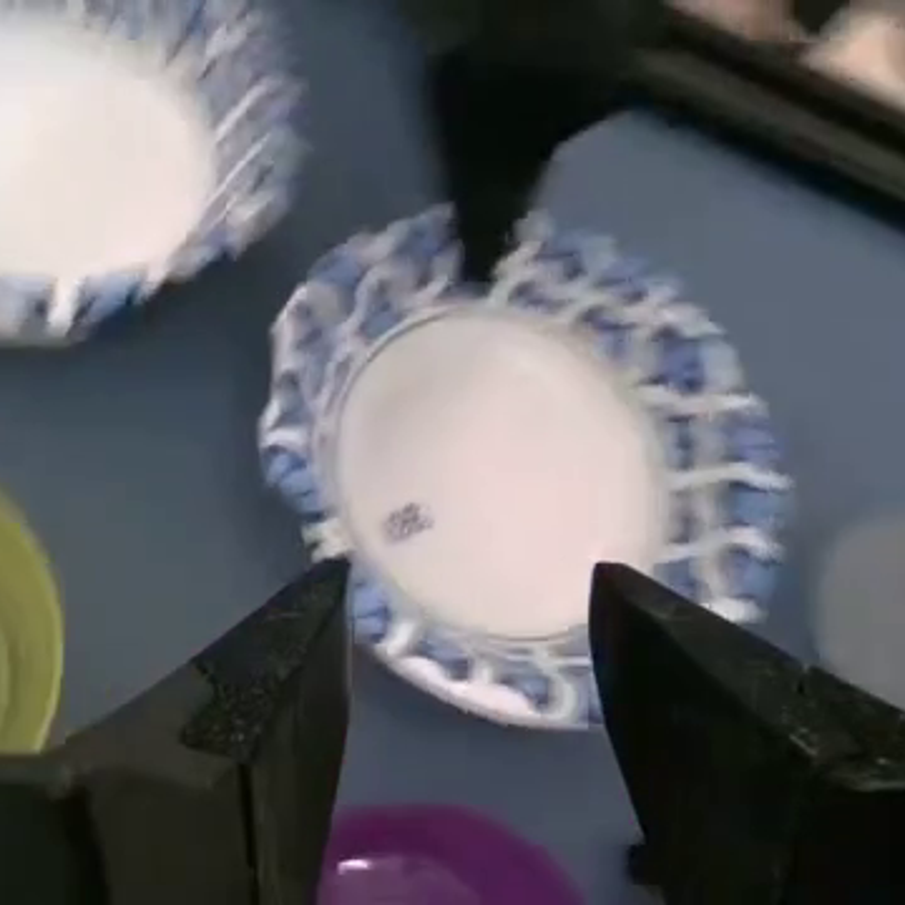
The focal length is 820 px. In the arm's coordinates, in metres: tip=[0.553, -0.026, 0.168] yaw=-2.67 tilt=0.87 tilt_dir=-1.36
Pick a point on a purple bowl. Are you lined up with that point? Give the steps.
Purple bowl: pixel (418, 853)
Where the gripper would land, going straight down: (269, 751)
Offset right in the image ≈ 0.045 m
Offset up in the image ≈ -0.027 m
Image right, in the arm's axes = (cos(yaw), sin(yaw)) = (cos(-2.67), sin(-2.67)) = (-0.891, -0.454)
Image up, in the arm's axes = (-sin(yaw), cos(yaw)) = (0.454, -0.891)
Move = offset right × image right + offset up × image up = 0.045 × (-0.891, -0.454) + (-0.027) × (0.454, -0.891) = (-0.052, 0.004) m
Goal = tip + move = (0.553, -0.026) + (-0.052, 0.004) = (0.501, -0.022) m
Length of the move = √((-0.052)² + 0.004²) = 0.052 m
Lined up (within 0.02 m)? 0.052 ≥ 0.02, so no
